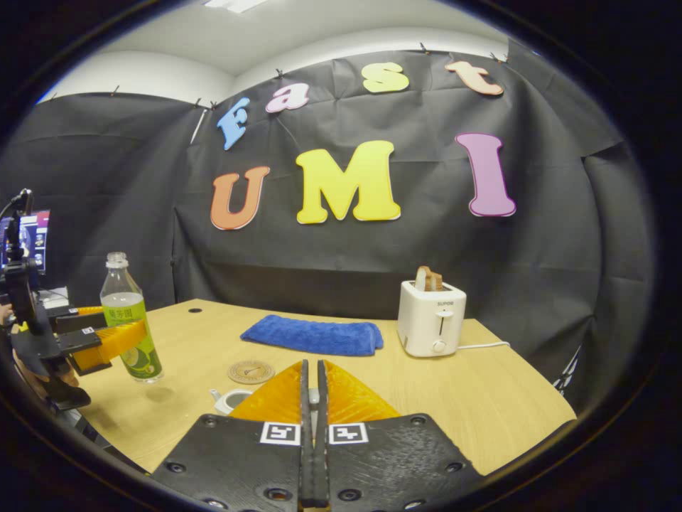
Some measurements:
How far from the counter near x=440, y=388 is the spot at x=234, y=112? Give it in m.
My estimate is 1.616 m.

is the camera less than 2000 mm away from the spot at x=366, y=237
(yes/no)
yes

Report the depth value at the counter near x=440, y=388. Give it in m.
I'd say 0.334 m.

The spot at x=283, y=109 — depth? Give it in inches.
Looks like 35.6 in.

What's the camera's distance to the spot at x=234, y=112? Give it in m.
Roughly 1.026 m from the viewpoint.

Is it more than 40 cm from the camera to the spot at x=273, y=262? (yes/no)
yes

